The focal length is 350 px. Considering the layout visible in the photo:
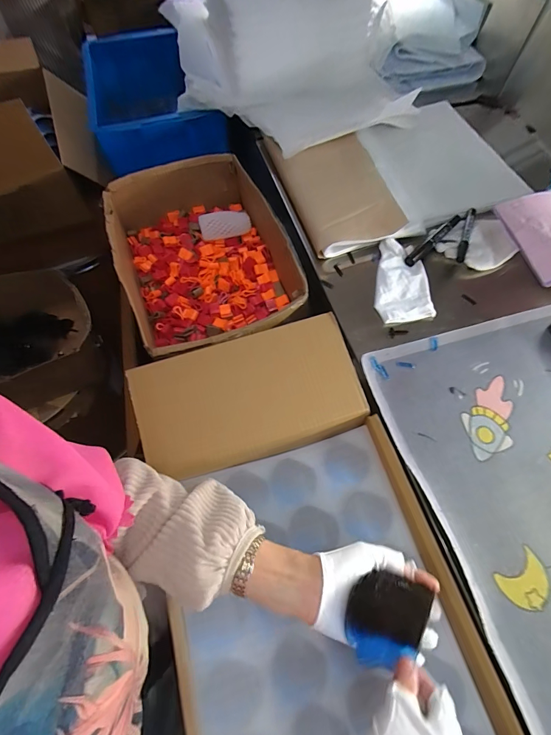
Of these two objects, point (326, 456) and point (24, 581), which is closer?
point (24, 581)

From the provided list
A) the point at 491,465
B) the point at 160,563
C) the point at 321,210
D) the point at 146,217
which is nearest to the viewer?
the point at 160,563

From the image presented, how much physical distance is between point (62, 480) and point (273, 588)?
20.9cm

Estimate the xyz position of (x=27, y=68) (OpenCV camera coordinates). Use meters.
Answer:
(-0.585, -0.704, 0.820)

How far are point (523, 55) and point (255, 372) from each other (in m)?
0.964

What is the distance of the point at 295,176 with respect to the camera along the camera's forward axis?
656mm

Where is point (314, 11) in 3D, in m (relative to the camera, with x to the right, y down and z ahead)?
(0.076, -0.700, 0.684)

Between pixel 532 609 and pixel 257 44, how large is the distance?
1.037 metres

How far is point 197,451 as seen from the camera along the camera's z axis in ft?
1.476

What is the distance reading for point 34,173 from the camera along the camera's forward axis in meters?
0.639

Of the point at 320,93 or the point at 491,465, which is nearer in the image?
the point at 491,465

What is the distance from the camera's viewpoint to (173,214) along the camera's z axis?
0.768 meters

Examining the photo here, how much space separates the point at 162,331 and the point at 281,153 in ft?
1.335

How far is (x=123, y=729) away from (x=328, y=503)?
307mm

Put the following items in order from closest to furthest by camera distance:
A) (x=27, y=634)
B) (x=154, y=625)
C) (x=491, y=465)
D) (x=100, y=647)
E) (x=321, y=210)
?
(x=27, y=634) → (x=100, y=647) → (x=154, y=625) → (x=491, y=465) → (x=321, y=210)

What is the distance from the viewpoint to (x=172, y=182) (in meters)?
0.732

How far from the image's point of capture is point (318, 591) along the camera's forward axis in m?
0.322

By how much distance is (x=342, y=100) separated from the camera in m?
0.780

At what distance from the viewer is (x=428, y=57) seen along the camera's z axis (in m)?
0.808

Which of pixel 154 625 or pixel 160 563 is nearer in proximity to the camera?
pixel 160 563

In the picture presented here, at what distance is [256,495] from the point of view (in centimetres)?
48.6

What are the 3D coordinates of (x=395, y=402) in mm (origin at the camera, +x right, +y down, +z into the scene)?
(164, 48, 476)

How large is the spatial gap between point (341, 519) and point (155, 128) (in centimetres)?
84.7
